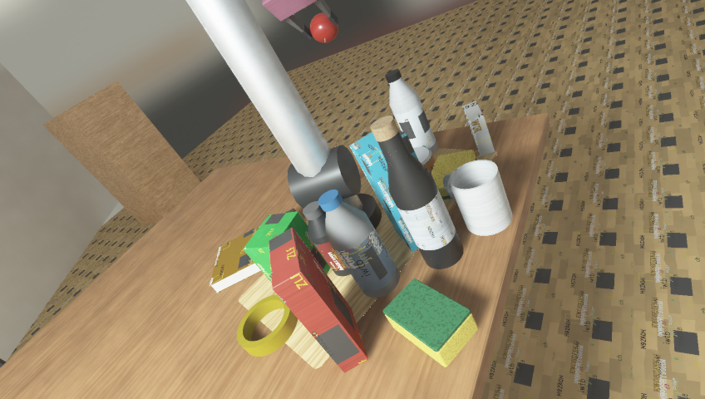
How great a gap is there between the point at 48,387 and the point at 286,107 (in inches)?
30.36

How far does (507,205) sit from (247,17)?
44.6cm

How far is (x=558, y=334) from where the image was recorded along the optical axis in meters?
1.12

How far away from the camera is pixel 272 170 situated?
1167 mm

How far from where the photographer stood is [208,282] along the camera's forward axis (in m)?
0.82

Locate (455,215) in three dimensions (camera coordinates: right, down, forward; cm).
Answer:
(16.8, 2.7, 62.7)

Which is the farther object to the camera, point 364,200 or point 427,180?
point 364,200

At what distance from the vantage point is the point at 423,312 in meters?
0.46

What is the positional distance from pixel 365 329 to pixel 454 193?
0.23 m

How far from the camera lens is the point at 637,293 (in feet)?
3.63

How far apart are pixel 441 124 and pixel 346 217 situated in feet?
6.96

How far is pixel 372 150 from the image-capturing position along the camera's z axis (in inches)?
20.62

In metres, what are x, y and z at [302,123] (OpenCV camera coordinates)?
(-0.078, -0.118, 0.592)

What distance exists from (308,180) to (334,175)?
49mm

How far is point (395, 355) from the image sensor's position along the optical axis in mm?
475

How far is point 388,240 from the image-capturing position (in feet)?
2.14

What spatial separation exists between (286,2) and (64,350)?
92.7 centimetres

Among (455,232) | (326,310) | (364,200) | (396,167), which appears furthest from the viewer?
(364,200)

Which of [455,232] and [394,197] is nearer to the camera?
[394,197]

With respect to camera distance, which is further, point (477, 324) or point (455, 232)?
point (455, 232)

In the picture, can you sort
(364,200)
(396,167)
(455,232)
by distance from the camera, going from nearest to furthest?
(396,167) < (455,232) < (364,200)

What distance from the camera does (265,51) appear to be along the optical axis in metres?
0.54

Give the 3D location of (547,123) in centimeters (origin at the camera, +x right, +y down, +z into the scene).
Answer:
(37.2, -14.5, 72.9)
